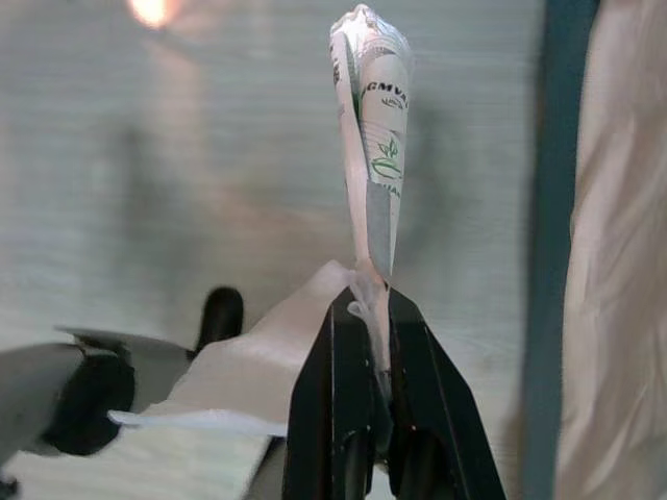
Prompt: Depth estimate for pixel (70, 356), please. (in cm)
Response: about 32.4 centimetres

Prompt: Can you see whether pixel (346, 405) or pixel (494, 193) is farther from the camera?
Response: pixel (494, 193)

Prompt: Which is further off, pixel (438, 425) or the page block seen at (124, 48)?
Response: no page block visible

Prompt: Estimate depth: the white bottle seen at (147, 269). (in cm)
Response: can't see any white bottle

Prompt: Locate a crumpled white wrapper and estimate the distance from the camera (cm).
Response: (372, 114), 13.9 centimetres

